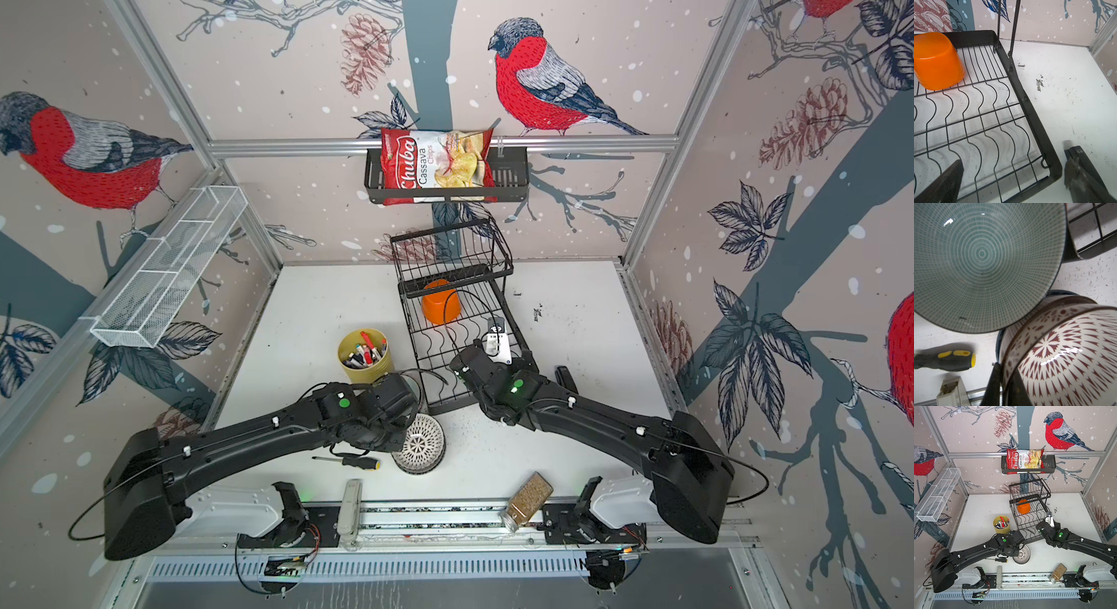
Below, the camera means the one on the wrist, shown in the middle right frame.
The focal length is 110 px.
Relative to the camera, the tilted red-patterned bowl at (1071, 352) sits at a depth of 134 mm.
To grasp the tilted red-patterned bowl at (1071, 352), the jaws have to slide right.
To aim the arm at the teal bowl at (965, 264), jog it 36 mm to the left and 68 mm up.
